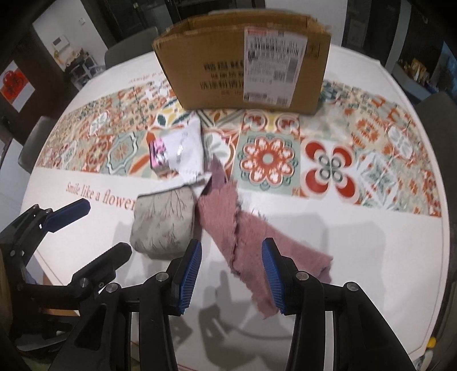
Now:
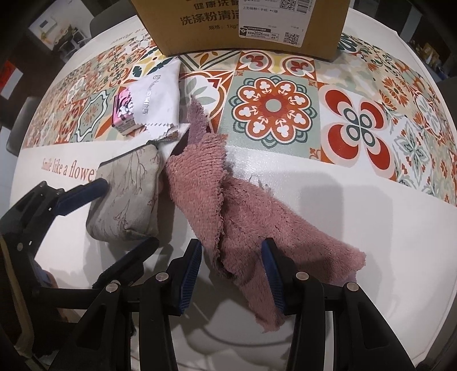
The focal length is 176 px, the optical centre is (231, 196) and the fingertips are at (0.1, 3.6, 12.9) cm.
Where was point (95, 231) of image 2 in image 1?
[141, 245]
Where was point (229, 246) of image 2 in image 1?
[239, 256]
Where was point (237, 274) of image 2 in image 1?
[245, 277]
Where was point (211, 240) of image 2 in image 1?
[228, 251]
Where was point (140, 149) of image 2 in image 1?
[179, 190]
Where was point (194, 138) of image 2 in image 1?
[216, 184]
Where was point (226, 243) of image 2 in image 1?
[237, 253]
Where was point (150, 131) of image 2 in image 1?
[182, 176]
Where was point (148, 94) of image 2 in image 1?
[180, 148]
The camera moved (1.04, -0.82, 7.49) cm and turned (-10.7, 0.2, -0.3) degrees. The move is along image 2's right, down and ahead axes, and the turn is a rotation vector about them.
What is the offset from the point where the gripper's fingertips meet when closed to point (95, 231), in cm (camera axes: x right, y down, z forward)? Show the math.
Same point in image 1: (141, 245)
Lens distortion: too large to triangulate
Depth by eye ≈ 11.7 cm
Right of the camera ≈ -11.7 cm
Down from the camera ≈ 3.0 cm
Offset = (right, down, depth) − fingertips = (-11.7, 3.0, 11.7) − (0.1, 3.6, 12.9) = (-11.8, -0.6, -1.2) cm
Is that point where the fingertips would close? no
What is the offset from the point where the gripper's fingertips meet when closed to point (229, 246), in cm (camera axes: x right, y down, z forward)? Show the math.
Same point in image 1: (239, 256)
Lens distortion: too large to triangulate
Depth by eye ≈ 12.3 cm
Right of the camera = (x − centre x) × depth ÷ focal length = (229 − 231) × 12.3 ÷ 176 = -0.1 cm
Down from the camera = (y − centre y) × depth ÷ focal length = (246 − 196) × 12.3 ÷ 176 = 3.5 cm
Offset = (right, down, depth) − fingertips = (-0.1, 3.5, 12.3) − (0.1, 3.6, 12.9) = (-0.2, -0.1, -0.6) cm
Is that point where the fingertips would close? yes
